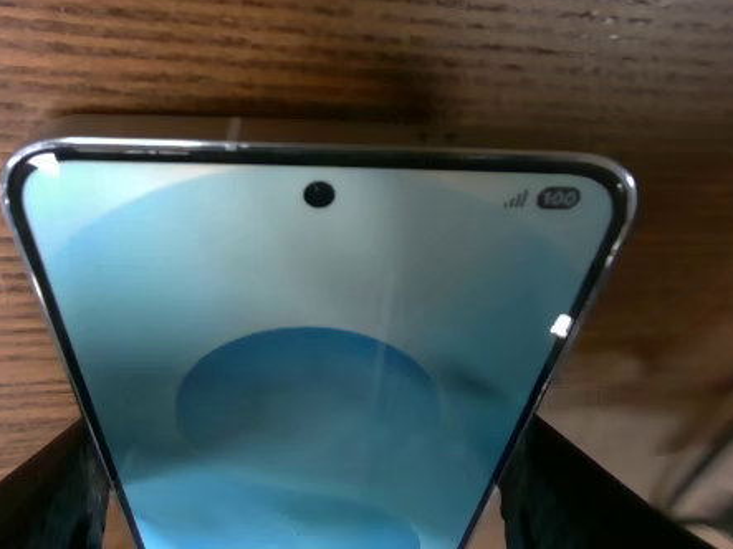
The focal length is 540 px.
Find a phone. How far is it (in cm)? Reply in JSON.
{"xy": [316, 281], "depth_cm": 6.4}
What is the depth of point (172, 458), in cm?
8.4
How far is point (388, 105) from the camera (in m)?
0.071
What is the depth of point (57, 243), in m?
0.060
